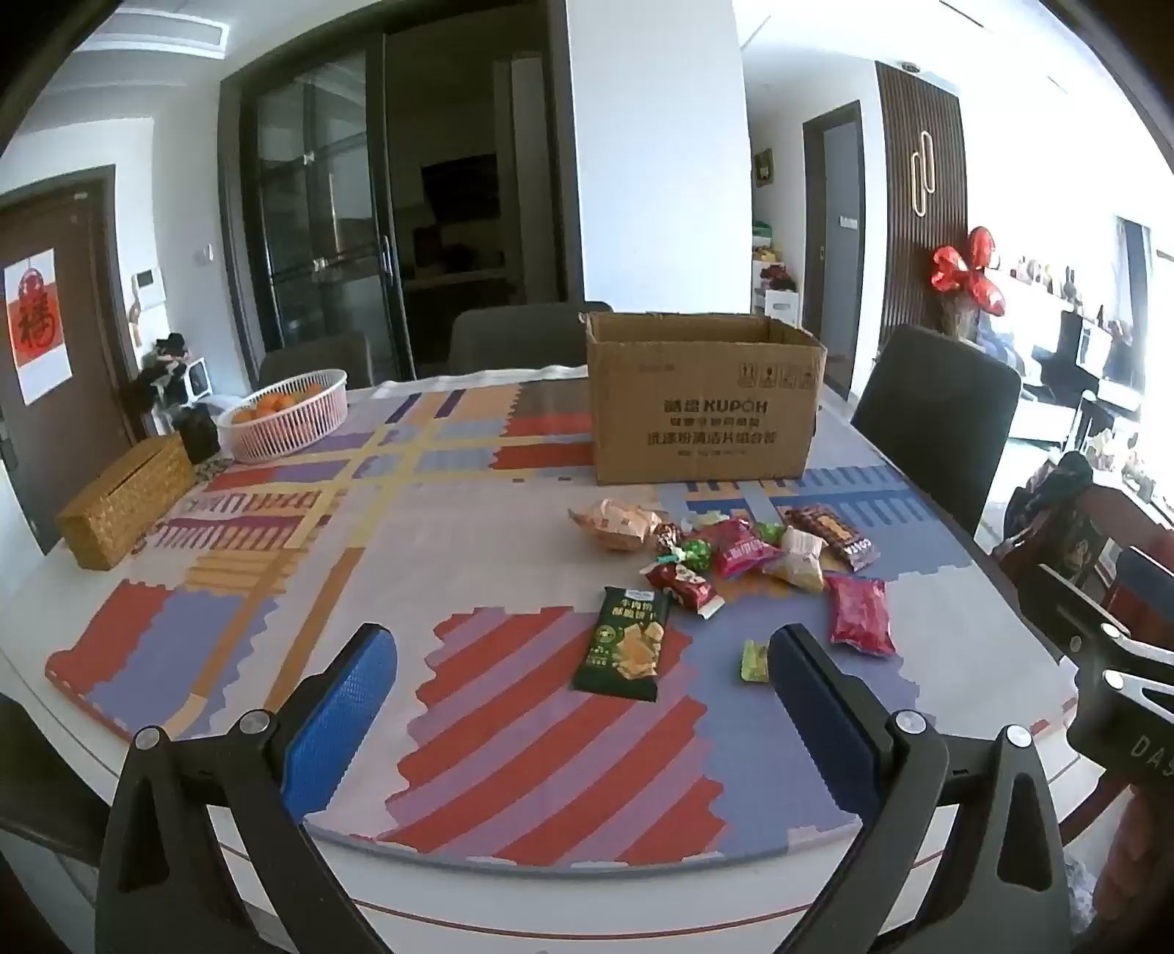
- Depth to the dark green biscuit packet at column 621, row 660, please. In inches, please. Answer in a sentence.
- From where the picture was taken, the dark green biscuit packet at column 621, row 660 is about 10.5 inches away.
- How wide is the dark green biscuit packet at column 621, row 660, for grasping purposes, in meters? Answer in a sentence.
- The dark green biscuit packet at column 621, row 660 is roughly 0.045 meters across.
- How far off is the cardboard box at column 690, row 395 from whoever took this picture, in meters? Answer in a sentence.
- Along the camera's viewing axis, the cardboard box at column 690, row 395 is 0.400 meters out.
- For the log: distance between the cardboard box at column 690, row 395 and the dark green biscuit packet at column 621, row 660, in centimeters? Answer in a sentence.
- The direct distance between the cardboard box at column 690, row 395 and the dark green biscuit packet at column 621, row 660 works out to 24.8 centimeters.
